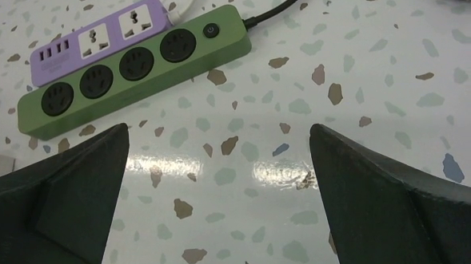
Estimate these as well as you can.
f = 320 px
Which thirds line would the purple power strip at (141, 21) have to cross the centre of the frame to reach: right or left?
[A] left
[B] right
B
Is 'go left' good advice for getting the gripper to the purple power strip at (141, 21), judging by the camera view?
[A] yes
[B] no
A
